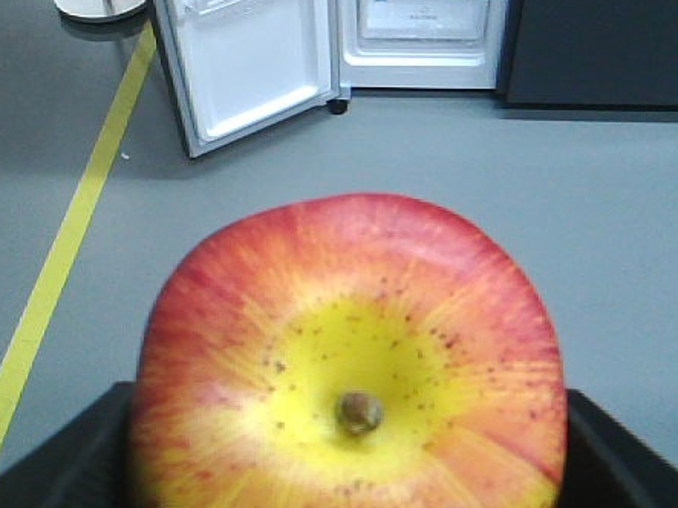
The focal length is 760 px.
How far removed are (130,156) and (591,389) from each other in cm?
108.5

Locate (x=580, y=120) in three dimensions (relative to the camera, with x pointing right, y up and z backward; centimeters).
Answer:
(55.6, 30.8, -173.3)

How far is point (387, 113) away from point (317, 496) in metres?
1.72

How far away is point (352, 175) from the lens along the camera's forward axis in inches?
64.44

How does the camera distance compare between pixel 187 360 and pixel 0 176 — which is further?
pixel 0 176

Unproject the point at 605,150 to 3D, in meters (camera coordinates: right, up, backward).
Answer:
(0.586, 0.228, -1.661)

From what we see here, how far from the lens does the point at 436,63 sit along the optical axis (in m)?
1.75

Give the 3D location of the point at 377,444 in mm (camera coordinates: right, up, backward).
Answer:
(5, -26, -102)

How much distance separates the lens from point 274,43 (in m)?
1.54

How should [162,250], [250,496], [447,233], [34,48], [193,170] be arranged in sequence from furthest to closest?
[34,48] → [193,170] → [162,250] → [447,233] → [250,496]

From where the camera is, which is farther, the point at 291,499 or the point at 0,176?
the point at 0,176

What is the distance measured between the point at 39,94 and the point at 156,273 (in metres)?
0.70

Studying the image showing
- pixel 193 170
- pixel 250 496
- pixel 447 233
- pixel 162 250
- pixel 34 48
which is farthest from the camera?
pixel 34 48

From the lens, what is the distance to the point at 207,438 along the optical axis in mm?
95

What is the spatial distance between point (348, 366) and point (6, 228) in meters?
1.61

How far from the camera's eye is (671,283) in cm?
141.3

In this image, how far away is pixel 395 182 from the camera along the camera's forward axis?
64.06 inches

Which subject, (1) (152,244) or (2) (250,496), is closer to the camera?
(2) (250,496)

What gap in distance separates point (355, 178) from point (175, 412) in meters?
1.54

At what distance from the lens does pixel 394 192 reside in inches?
64.68

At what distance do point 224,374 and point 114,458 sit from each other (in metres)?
0.02

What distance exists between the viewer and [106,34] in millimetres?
2031

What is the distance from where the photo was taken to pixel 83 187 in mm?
1640
